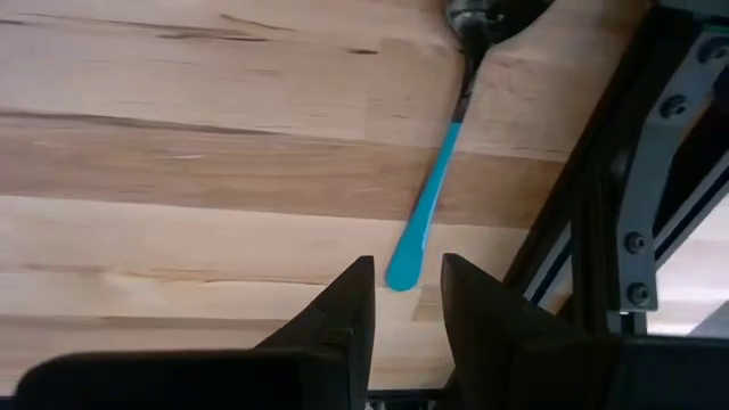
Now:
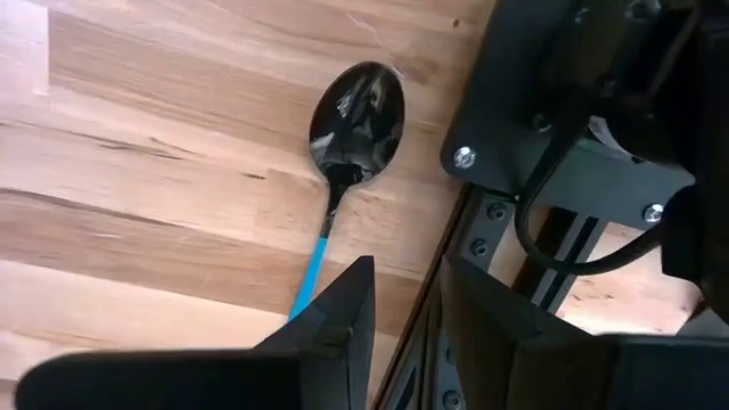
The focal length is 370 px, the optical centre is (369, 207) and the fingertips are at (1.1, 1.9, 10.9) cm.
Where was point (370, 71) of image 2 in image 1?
out of view
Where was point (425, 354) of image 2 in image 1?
[587, 237]
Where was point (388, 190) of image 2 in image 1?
[538, 47]
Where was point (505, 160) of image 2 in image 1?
out of view
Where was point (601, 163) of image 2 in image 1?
out of view
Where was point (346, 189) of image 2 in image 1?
[485, 54]
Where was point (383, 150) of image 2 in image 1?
out of view
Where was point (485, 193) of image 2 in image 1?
[706, 24]
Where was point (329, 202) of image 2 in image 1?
[463, 75]
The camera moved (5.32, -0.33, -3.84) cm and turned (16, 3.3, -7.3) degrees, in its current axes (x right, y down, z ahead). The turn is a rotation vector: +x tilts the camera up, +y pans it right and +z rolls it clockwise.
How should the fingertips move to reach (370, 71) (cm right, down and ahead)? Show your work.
Match in image 1: out of view, so can't triangulate
Estimated depth: about 15.5 cm
Right of the camera = (x - centre x) * depth / focal length = (370 - 369) * 15.5 / 370 = 0.0 cm
Down from the camera = (y - centre y) * depth / focal length = (71 - 207) * 15.5 / 370 = -5.7 cm
Offset = (right, down, depth) - fingertips = (0.0, -5.7, 15.5) - (1.1, 1.9, 10.9) = (-1.1, -7.6, 4.6) cm
Would closing now pinch that exact spot? no
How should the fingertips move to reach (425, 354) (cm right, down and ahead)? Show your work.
Match in image 1: (587, 237)
Lens distortion: small
Without the rotation = (587, 237) rotated by (-16, -3.3, 7.3) degrees = (562, 372)
Shift in x = 562 - 425 = 137 px
Pixels from centre = 562 - 369 = 193 px
Depth = (focal length * move right - pixels from centre * move ahead) / shift = (370 * 5.32 - 193 * (-3.84)) / 137 = (1968.4 - (-741.12)) / 137 = 2709.52 / 137 = 19.8 cm
Right of the camera = (x - centre x) * depth / focal length = (425 - 369) * 19.8 / 370 = 3.0 cm
Down from the camera = (y - centre y) * depth / focal length = (354 - 207) * 19.8 / 370 = 7.9 cm
Offset = (right, down, depth) - fingertips = (3.0, 7.9, 19.8) - (1.1, 1.9, 10.9) = (1.9, 6.0, 8.9) cm
Would closing now pinch that exact spot? no
